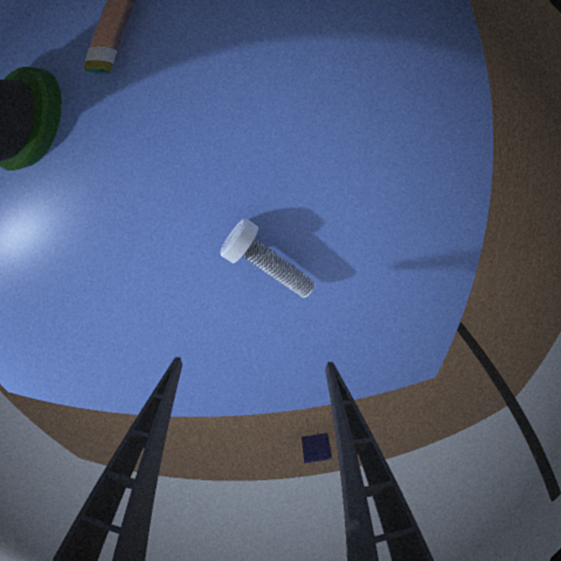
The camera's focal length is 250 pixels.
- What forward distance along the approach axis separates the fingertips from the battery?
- Roughly 6.6 centimeters ahead of the tips.
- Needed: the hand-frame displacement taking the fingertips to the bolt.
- 0.6 centimeters right, 3.3 centimeters up and 6.3 centimeters forward, gripper frame.
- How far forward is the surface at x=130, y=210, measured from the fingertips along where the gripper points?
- Roughly 8.2 centimeters ahead of the tips.
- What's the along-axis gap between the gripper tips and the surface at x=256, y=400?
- 8.4 centimeters or so.
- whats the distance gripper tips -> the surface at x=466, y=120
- That's about 24.8 centimeters.
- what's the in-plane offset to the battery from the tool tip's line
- Move 9.4 centimeters left and 19.4 centimeters up.
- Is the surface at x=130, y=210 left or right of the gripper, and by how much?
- For the surface at x=130, y=210: 9.6 centimeters left.
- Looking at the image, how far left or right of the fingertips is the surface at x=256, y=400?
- 0.2 centimeters right to line up with the surface at x=256, y=400.
